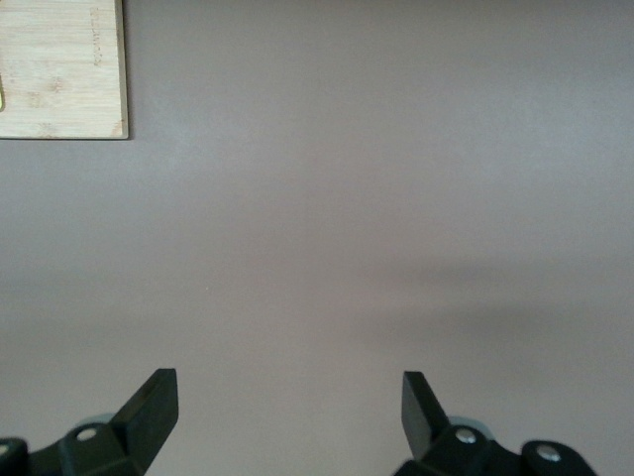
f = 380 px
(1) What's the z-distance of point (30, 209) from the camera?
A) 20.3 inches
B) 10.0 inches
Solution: A
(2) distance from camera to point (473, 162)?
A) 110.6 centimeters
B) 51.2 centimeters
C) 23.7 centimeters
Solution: B
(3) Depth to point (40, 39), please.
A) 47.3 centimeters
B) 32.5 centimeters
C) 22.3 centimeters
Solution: A
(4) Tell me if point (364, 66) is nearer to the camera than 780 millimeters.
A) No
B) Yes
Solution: B
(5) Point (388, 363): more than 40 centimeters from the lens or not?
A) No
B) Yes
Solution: B
